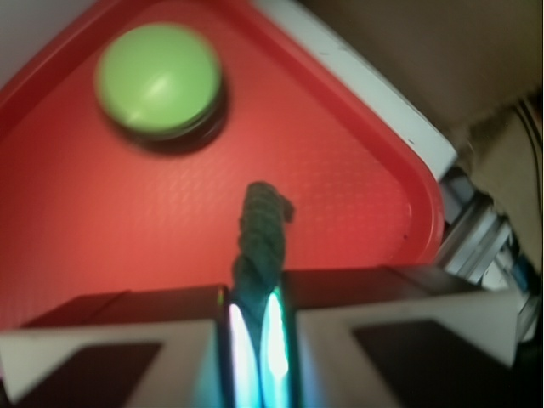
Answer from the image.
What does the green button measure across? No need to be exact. 7cm
